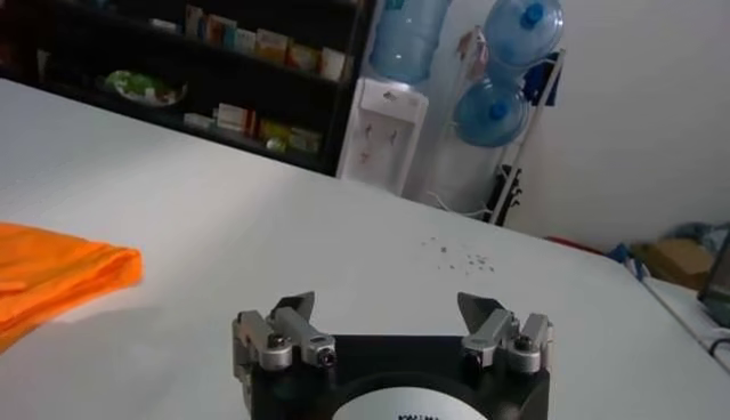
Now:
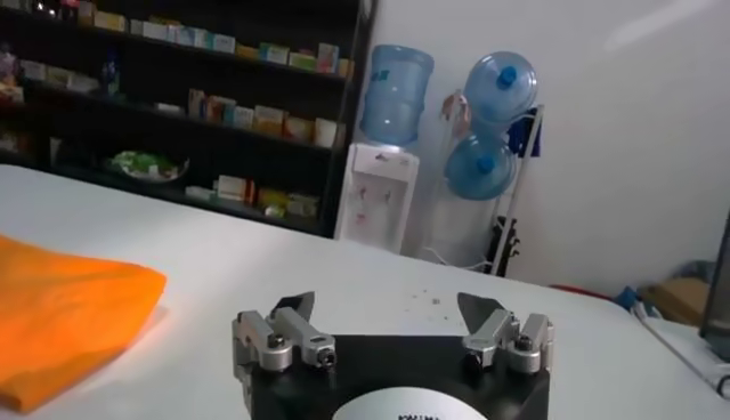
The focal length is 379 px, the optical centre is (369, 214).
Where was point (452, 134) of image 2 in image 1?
[465, 75]
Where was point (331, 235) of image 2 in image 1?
[333, 173]
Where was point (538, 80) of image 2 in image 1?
[564, 22]
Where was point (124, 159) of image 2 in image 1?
[118, 79]
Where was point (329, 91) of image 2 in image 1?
[338, 16]
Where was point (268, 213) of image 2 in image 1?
[269, 146]
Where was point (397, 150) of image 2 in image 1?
[407, 88]
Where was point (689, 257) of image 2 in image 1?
[687, 219]
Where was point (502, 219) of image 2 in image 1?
[507, 168]
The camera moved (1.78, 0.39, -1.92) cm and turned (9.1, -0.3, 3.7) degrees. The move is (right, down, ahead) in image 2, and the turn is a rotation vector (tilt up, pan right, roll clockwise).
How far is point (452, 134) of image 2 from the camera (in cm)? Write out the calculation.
Match in image 1: (465, 75)
Lens distortion: small
Corrected for the turn = (465, 75) rotated by (-9.1, 0.3, -3.7) degrees = (456, 134)
Disparity in x = 456 - 452 = 4 px, too small to triangulate
Depth by eye ≈ 156.0 cm
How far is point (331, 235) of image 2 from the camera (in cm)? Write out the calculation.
Match in image 1: (333, 173)
Lens distortion: small
Corrected for the turn = (333, 173) rotated by (-9.1, 0.3, -3.7) degrees = (335, 236)
Disparity in x = 335 - 331 = 4 px, too small to triangulate
Depth by eye ≈ 181.5 cm
